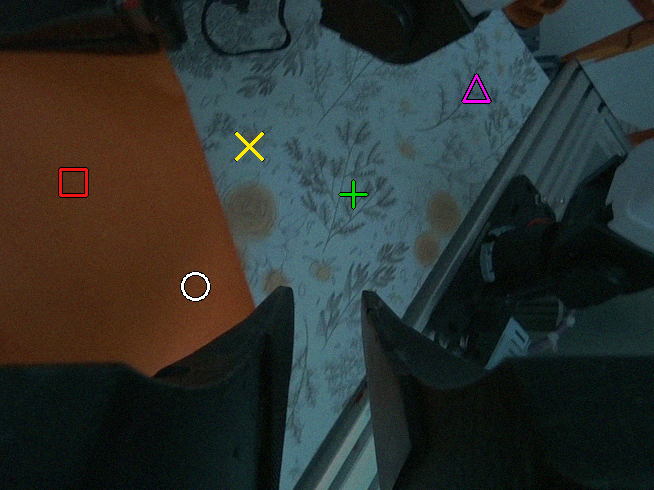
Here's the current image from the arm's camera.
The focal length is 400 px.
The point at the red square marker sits 8.7 inches from the camera.
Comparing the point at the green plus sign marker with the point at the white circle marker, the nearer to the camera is the point at the white circle marker.
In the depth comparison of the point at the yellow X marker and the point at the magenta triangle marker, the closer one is the point at the yellow X marker.
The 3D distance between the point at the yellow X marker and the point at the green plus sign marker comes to 3.5 inches.
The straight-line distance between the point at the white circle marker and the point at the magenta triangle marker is 13.5 inches.
